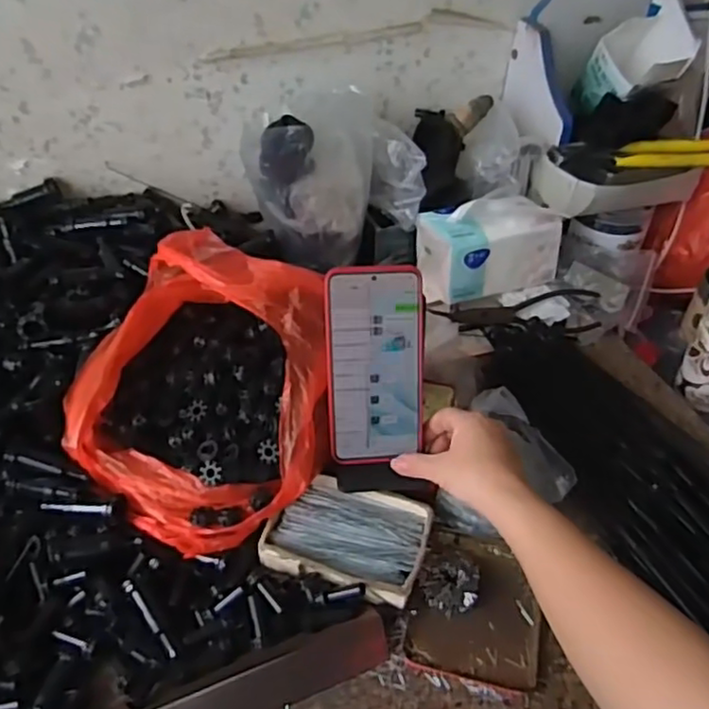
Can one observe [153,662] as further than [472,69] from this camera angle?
No

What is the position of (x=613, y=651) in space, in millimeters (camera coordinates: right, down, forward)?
(152, 174, 372)

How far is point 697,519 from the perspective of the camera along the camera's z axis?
21.51 inches

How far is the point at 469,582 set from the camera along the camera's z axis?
52.4 cm

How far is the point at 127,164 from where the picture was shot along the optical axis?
0.744m

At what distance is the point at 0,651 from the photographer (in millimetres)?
471

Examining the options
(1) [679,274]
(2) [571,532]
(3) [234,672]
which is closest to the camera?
(2) [571,532]

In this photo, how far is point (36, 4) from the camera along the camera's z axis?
61.2 cm

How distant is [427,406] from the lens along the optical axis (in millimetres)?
630

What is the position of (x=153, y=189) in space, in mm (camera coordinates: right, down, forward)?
(-228, -189, 767)

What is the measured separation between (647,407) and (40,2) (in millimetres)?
698

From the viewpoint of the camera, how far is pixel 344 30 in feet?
2.397

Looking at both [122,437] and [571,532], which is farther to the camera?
[122,437]

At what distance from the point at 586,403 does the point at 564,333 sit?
14.1 centimetres

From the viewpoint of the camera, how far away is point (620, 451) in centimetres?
59.8

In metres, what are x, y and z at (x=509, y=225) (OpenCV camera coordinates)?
(0.172, -0.139, 0.709)

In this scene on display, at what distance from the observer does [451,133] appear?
0.784 meters

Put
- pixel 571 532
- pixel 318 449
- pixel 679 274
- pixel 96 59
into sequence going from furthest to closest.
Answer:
pixel 679 274, pixel 96 59, pixel 318 449, pixel 571 532

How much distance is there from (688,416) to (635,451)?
4.68 inches

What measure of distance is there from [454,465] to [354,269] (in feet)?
0.559

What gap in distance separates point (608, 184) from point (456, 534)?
0.449 m

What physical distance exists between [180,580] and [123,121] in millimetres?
481
